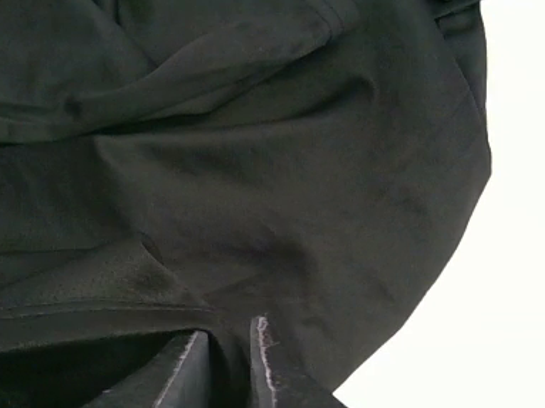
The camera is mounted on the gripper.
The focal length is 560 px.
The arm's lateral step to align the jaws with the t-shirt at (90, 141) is 65 millimetres left.
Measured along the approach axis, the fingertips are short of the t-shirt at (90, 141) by 113 millimetres.
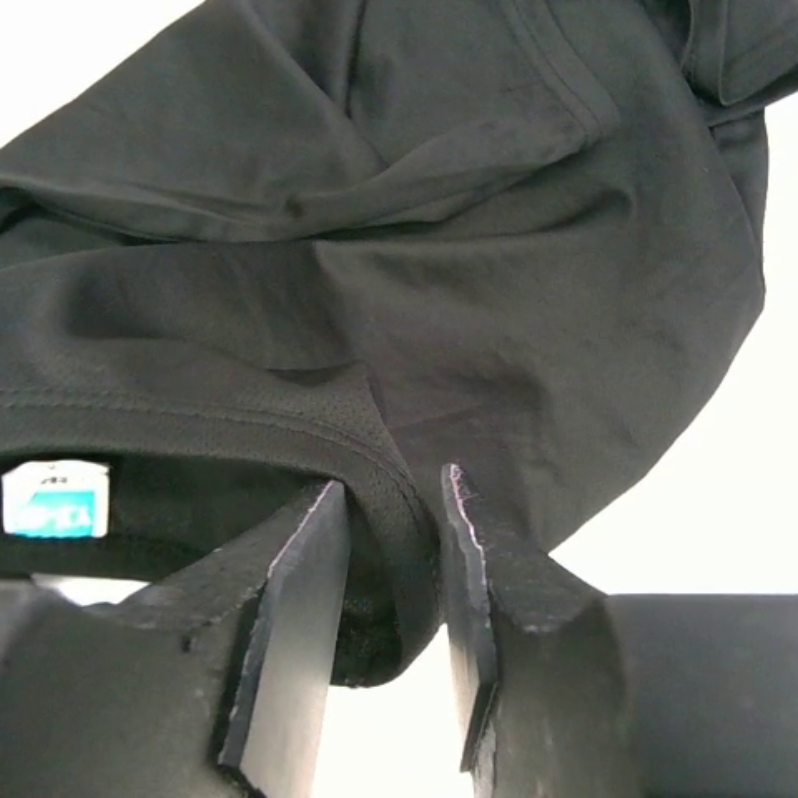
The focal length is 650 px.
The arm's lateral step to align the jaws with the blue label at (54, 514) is 105 millimetres left.
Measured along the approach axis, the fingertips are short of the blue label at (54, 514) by 16 millimetres.
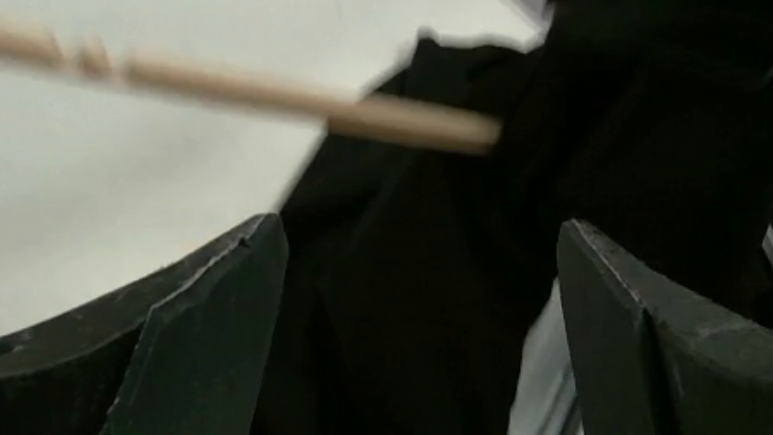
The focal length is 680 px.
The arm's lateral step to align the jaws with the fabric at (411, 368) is 11 millimetres left.
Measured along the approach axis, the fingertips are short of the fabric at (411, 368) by 56 millimetres.
